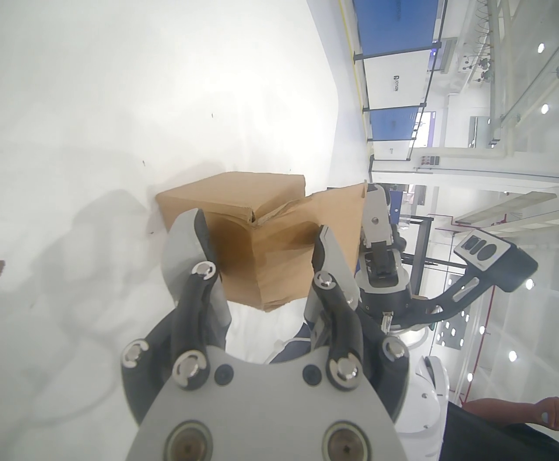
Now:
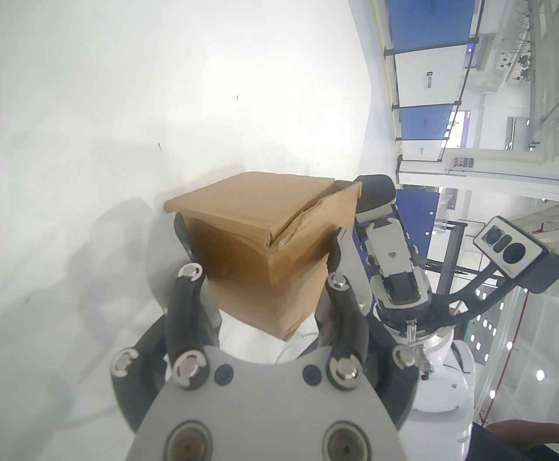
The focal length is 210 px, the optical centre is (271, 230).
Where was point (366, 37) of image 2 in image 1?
[336, 42]
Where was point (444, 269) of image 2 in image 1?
[415, 261]
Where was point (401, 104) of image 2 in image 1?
[371, 106]
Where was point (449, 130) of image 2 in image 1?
[416, 130]
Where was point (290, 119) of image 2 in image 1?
[262, 122]
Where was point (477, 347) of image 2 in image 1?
[453, 333]
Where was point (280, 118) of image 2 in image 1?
[253, 122]
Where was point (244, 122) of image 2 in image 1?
[219, 126]
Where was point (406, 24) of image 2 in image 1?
[374, 29]
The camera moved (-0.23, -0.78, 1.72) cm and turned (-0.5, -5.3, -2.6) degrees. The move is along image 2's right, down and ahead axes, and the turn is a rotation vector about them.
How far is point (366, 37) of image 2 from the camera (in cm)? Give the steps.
In image 1: (336, 42)
Lens distortion: too large to triangulate
Depth by eye: about 232.0 cm
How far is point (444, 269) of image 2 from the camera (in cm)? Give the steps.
In image 1: (415, 261)
Lens distortion: too large to triangulate
Depth by eye: about 153.1 cm
